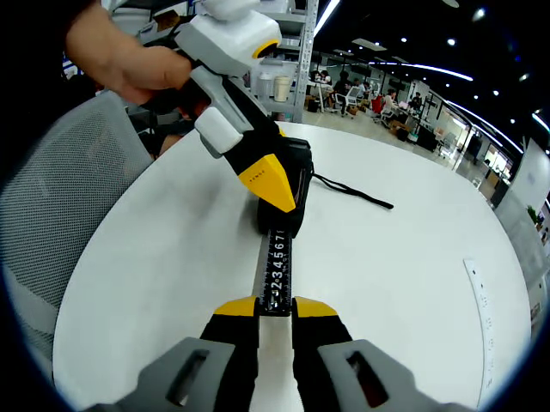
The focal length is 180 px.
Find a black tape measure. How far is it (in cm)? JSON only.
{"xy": [276, 298], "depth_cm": 11.8}
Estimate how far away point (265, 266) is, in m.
0.14
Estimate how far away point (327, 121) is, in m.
3.32
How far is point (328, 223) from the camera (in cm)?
21.4
